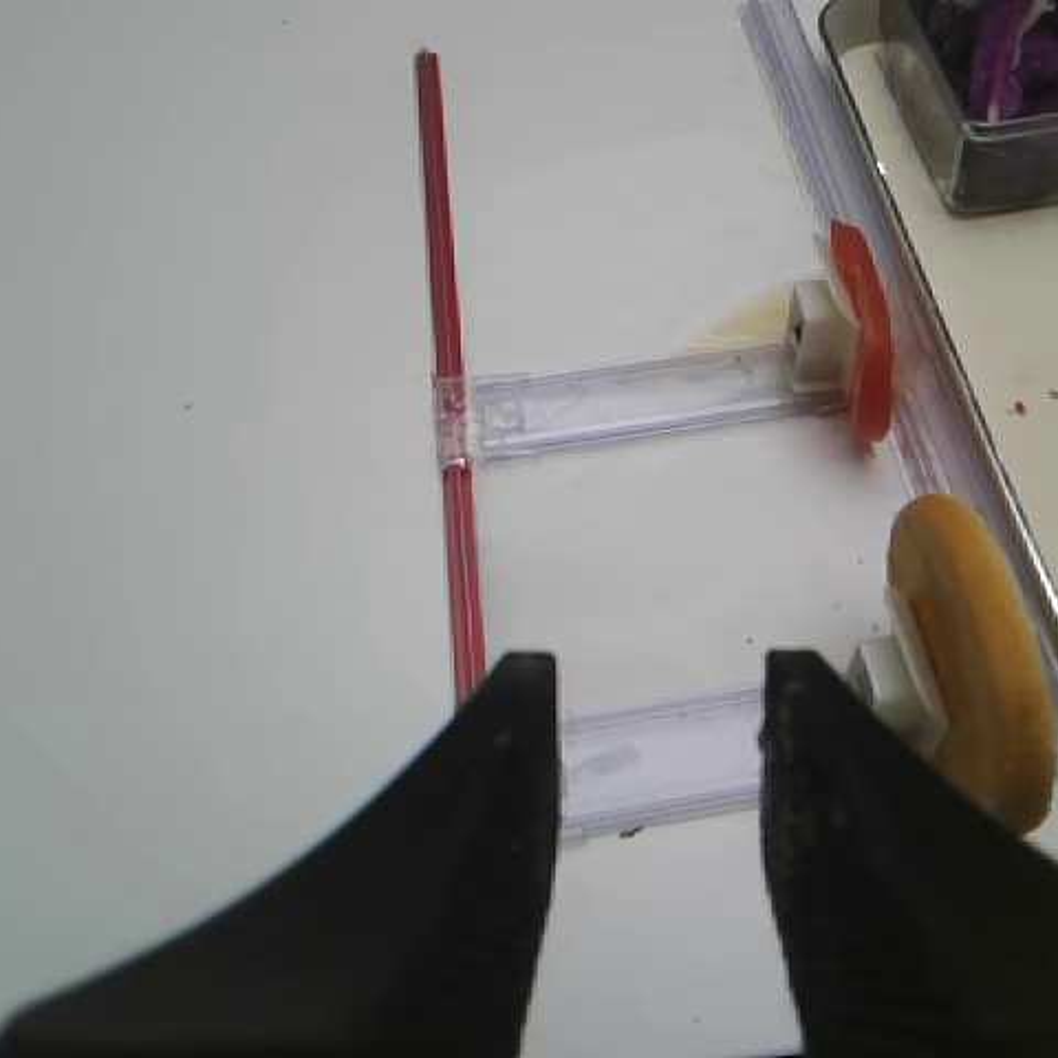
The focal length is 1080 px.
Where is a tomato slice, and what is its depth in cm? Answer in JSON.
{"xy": [869, 375], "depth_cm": 35.7}
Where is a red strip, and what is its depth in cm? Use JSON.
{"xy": [463, 574], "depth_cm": 37.3}
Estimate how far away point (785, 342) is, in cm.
40.9
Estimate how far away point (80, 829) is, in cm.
33.0
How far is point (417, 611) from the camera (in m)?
0.37
